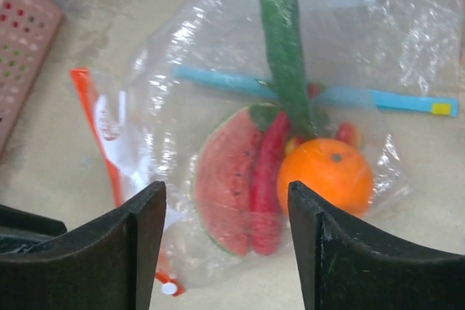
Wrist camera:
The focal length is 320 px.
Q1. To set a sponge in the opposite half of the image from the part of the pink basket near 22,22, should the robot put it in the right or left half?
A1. right

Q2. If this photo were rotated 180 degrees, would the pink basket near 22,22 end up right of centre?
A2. yes

